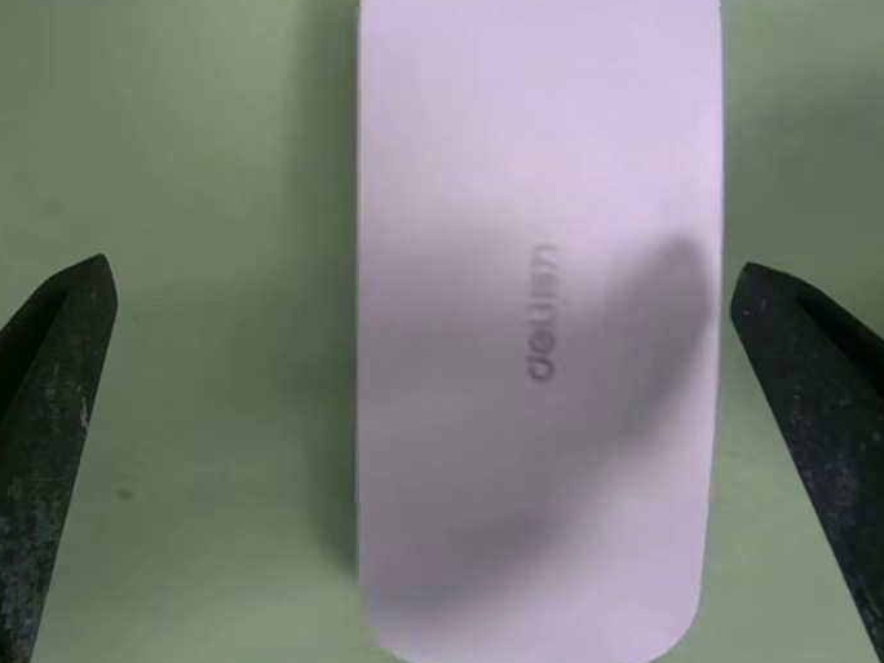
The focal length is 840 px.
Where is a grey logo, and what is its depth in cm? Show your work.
Position in the image: (546, 252)
Endpoints: (542, 244), (542, 383)
Apparent span = 383 - 244 = 139 px
True span ≈ 2.3 cm
Depth = focal length * true span / apparent span = 840 * 2.3 / 139 = 13.9 cm
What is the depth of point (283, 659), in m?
0.18
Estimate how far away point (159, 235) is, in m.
0.17
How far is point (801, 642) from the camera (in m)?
0.17
